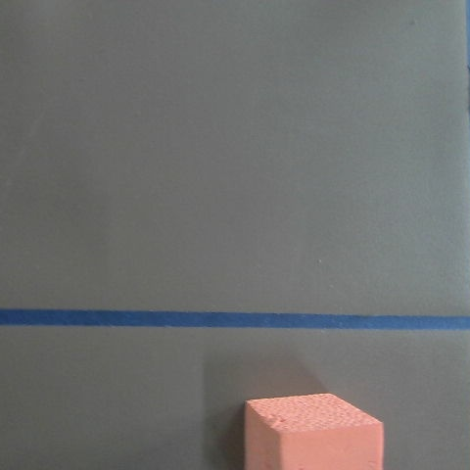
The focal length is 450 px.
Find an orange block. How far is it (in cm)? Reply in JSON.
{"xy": [307, 431], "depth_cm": 24.0}
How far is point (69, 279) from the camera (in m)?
0.28
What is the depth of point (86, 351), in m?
0.28
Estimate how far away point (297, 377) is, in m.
0.30
